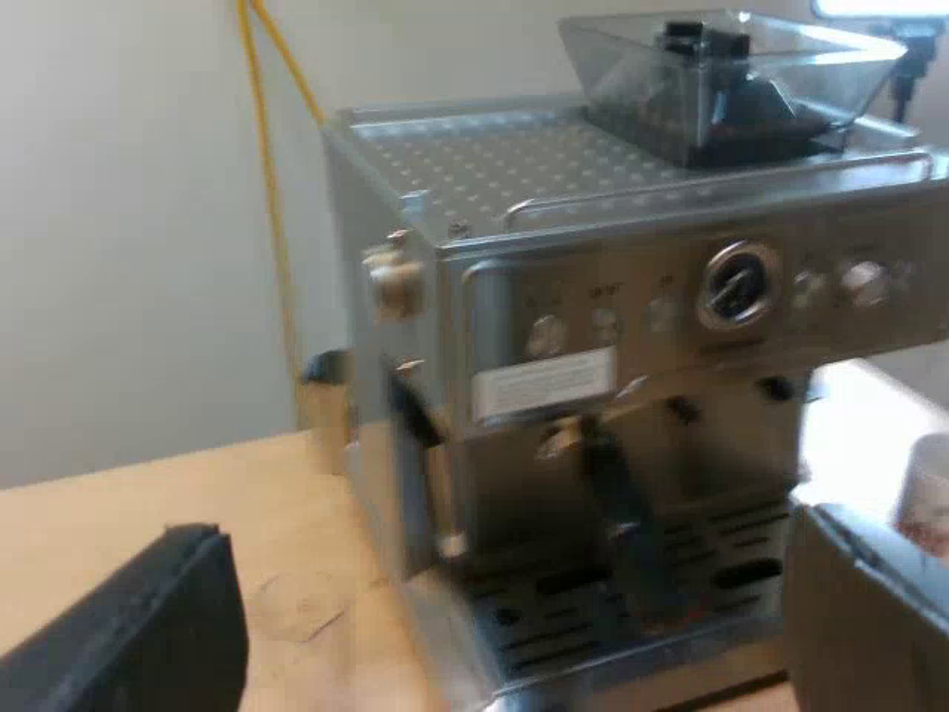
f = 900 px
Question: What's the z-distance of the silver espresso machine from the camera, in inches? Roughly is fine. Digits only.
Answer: 16

